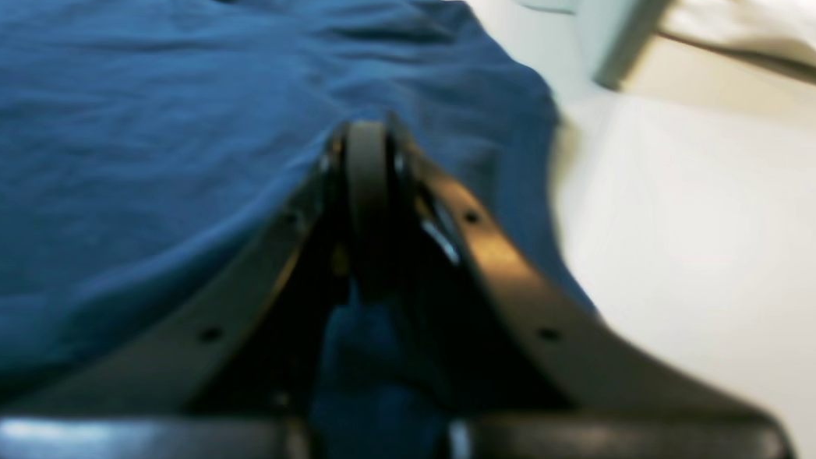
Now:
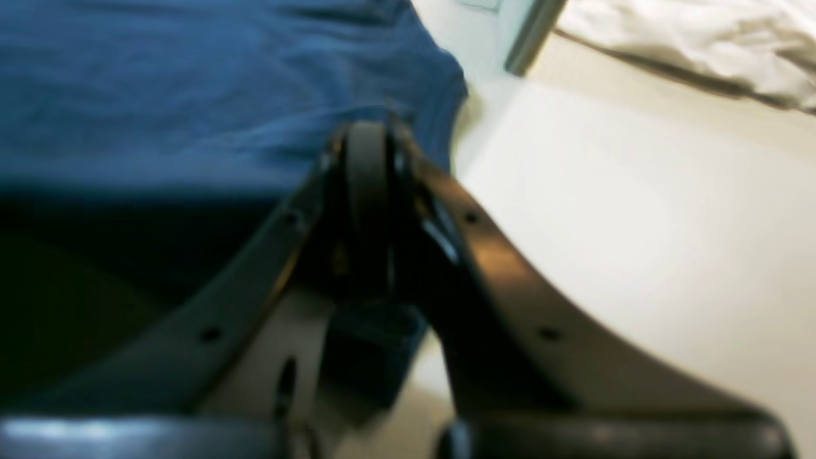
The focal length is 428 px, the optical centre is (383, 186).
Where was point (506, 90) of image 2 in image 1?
[601, 109]
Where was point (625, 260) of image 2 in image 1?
[799, 329]
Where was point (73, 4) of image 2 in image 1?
[93, 45]
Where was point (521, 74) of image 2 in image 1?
[617, 87]
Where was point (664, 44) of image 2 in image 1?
[789, 36]
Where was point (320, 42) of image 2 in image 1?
[373, 67]
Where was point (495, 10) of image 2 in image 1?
[571, 12]
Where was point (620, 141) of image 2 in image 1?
[755, 164]
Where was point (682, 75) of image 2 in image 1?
[815, 74]
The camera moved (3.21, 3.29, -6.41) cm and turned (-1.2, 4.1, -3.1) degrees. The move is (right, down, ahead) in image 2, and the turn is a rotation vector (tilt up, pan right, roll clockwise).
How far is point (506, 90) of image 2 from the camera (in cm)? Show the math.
In image 1: (601, 109)
Lens distortion: small
With the camera's turn undone = (601, 109) rotated by (1.2, -4.1, 3.1) degrees = (568, 113)
Shift in x = 568 - 506 = 62 px
Pixels from centre = 568 - 383 = 185 px
Depth = (focal length × move right - pixels from centre × move ahead) / shift = (428 × 3.21 - 185 × (-6.41)) / 62 = (1373.88 - (-1185.85)) / 62 = 2559.73 / 62 = 41.3 cm
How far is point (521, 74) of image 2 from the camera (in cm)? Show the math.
In image 1: (617, 87)
Lens distortion: small
With the camera's turn undone = (617, 87) rotated by (1.2, -4.1, 3.1) degrees = (585, 93)
Shift in x = 585 - 521 = 64 px
Pixels from centre = 585 - 383 = 202 px
Depth = (focal length × move right - pixels from centre × move ahead) / shift = (428 × 3.21 - 202 × (-6.41)) / 64 = (1373.88 - (-1294.82)) / 64 = 2668.7 / 64 = 41.7 cm
